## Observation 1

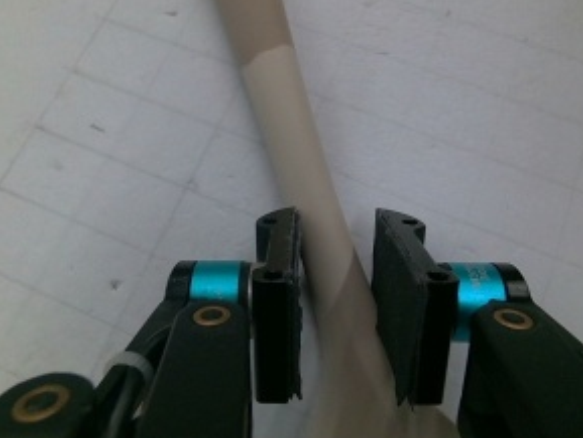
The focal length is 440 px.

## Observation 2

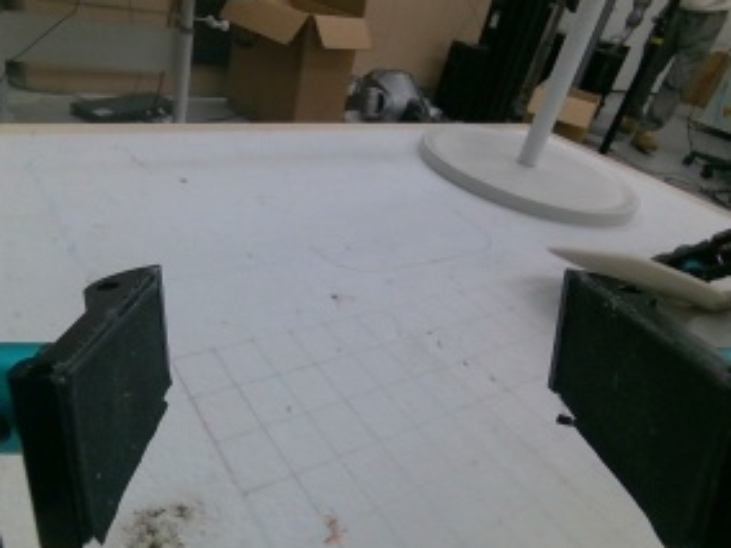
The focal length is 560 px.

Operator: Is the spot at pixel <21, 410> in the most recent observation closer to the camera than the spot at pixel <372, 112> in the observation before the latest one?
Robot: yes
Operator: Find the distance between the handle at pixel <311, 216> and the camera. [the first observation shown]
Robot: 9.8 cm
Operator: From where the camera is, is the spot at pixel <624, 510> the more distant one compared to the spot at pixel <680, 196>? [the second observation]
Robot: no
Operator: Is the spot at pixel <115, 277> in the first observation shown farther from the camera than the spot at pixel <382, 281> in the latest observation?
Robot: no
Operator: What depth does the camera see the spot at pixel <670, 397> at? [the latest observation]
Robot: 8.0 cm
